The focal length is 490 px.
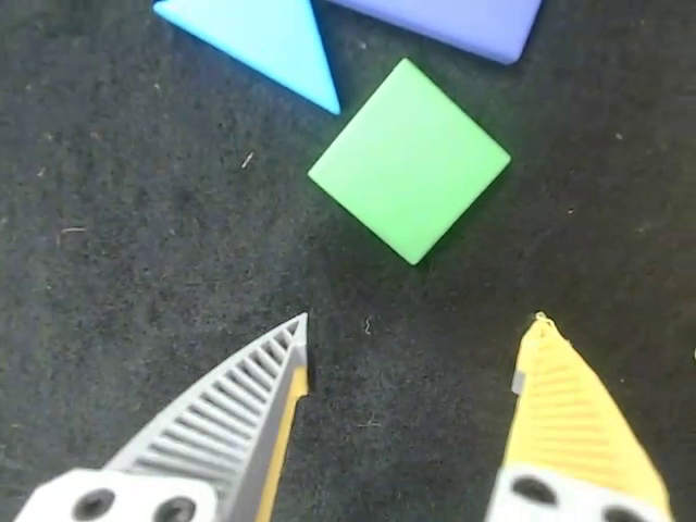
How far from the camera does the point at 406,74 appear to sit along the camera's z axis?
11.3 cm

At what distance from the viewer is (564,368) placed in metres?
0.10

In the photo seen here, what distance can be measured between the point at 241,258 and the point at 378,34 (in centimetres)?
6.6

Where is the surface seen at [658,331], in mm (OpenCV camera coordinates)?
(89, 21, 137)

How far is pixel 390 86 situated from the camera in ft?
0.37

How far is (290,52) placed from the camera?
0.11 m

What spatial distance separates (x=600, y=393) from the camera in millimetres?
97

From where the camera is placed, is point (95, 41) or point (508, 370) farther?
point (508, 370)

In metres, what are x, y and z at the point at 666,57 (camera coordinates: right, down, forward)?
(0.079, -0.048, 0.119)

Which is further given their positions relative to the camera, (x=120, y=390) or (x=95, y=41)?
(x=120, y=390)

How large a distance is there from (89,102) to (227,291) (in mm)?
58

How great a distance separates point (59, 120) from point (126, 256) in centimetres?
3.7

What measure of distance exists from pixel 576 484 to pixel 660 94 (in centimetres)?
9.9

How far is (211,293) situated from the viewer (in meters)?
0.14

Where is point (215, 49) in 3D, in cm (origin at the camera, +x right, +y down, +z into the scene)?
(-2.9, -4.9, 11.9)

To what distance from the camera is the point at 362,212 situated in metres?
0.12

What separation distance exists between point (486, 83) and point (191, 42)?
72 mm

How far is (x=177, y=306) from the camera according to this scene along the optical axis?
5.36 inches

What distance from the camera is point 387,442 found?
0.15m

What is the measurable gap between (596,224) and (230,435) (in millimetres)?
104
